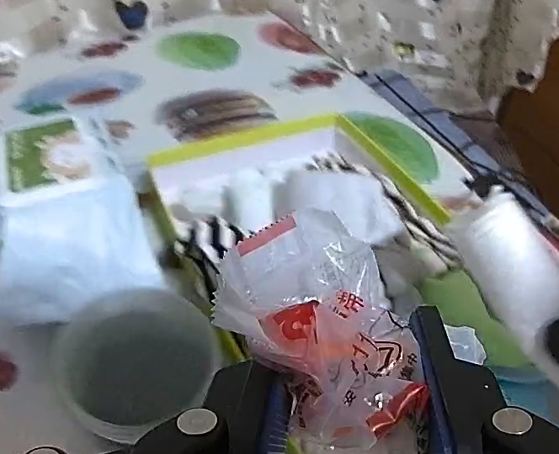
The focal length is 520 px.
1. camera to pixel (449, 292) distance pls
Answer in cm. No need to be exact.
About 25 cm
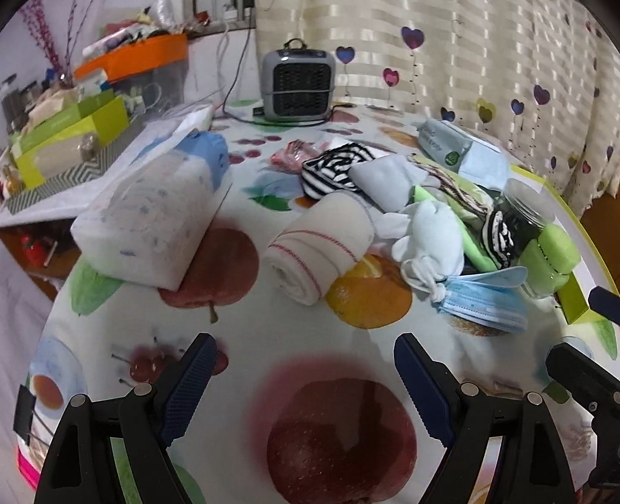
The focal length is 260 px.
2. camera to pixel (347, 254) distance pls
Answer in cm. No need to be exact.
About 16 cm
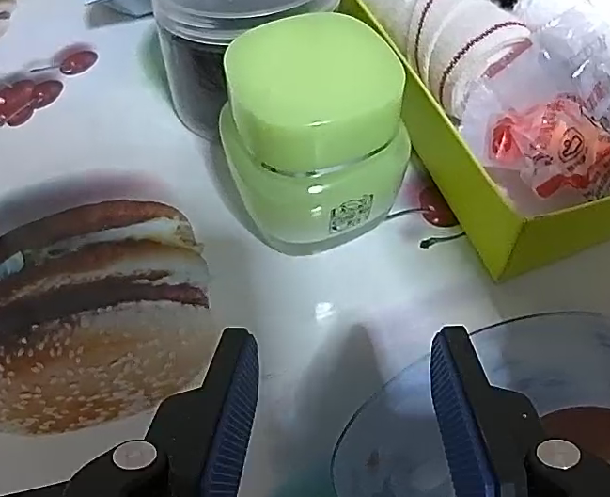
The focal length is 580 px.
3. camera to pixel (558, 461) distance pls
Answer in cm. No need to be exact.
About 8 cm
